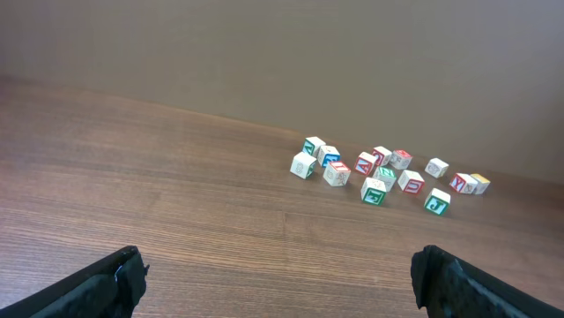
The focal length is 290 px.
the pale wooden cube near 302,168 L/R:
right
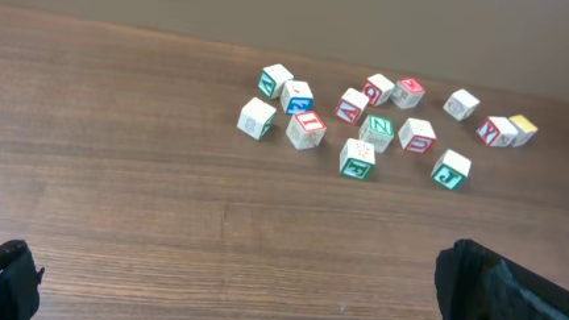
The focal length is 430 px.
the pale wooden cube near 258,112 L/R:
right
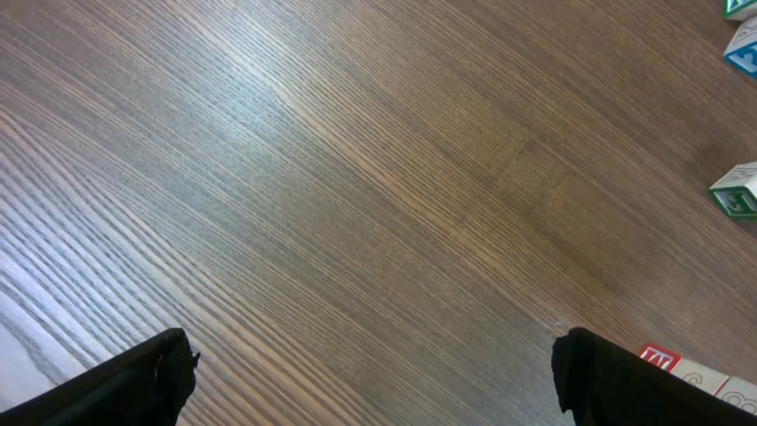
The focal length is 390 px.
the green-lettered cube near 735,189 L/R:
right
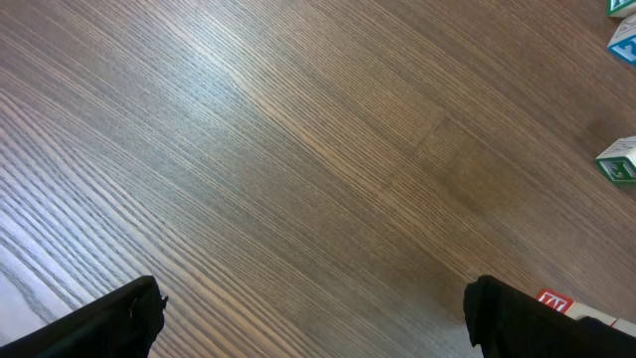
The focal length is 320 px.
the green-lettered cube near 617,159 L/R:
right
